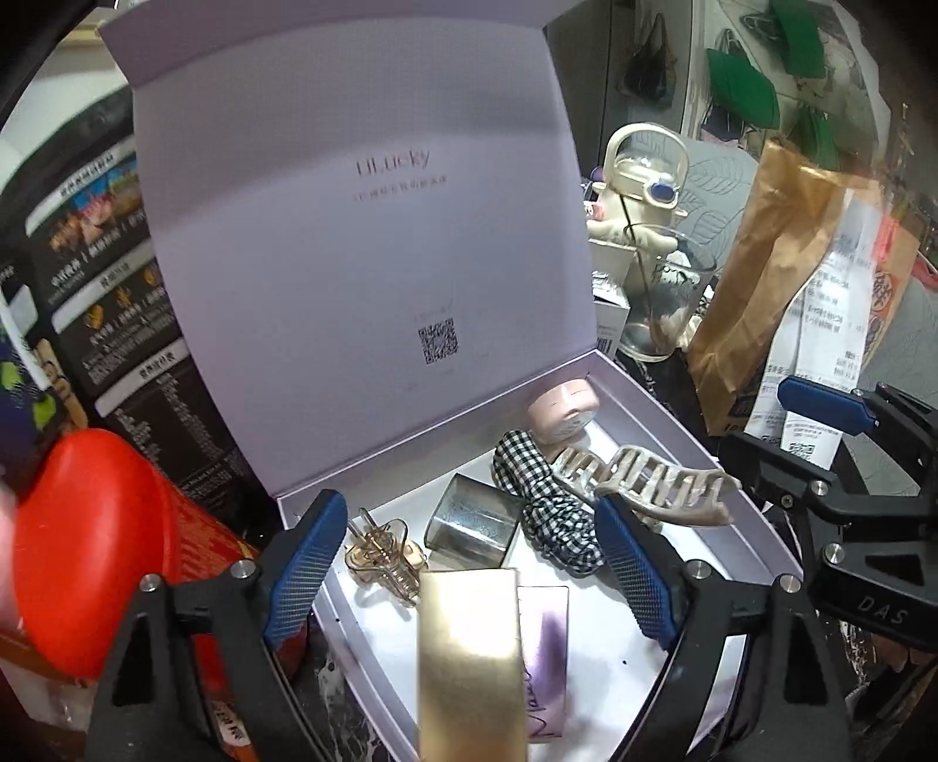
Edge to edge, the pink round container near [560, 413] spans 5 centimetres.
